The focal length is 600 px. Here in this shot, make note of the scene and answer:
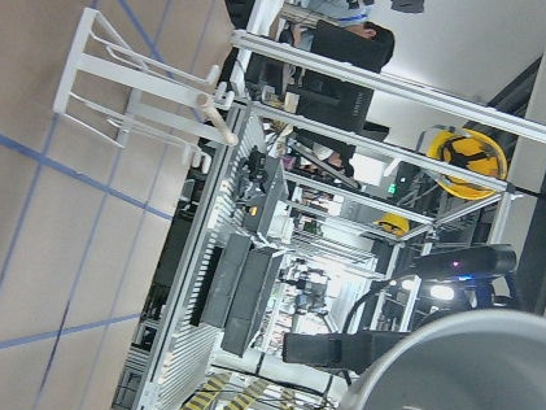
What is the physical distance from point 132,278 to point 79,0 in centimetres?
68.3

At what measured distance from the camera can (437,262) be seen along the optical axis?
0.496 meters

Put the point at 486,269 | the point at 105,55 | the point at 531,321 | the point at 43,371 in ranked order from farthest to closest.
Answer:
the point at 43,371
the point at 105,55
the point at 486,269
the point at 531,321

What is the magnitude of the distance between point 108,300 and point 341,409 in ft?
3.444

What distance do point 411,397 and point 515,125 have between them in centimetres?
128.5

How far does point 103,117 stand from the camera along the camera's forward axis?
876mm

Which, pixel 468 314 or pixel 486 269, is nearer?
pixel 468 314

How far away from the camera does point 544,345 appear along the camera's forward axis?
0.523 ft

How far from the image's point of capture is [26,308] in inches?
32.09

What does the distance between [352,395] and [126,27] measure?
2.609 feet

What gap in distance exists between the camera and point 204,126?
912mm

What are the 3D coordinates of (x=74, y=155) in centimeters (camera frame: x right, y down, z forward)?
(-26.5, -6.6, 82.0)

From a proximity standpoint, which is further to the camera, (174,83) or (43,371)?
(43,371)

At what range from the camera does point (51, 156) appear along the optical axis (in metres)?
0.755

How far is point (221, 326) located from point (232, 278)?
17.3 cm

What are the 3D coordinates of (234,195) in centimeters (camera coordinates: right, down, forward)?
(-13.7, -3.4, 213.5)

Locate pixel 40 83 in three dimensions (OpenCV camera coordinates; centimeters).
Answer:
(-25.6, -13.3, 68.1)

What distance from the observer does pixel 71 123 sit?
78.4 cm

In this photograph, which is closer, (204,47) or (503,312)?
(503,312)

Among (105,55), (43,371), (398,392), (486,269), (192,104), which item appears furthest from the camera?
(43,371)

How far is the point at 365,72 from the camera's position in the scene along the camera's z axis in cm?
141.1

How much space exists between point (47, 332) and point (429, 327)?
0.857 m

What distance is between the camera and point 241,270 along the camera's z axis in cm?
214.8
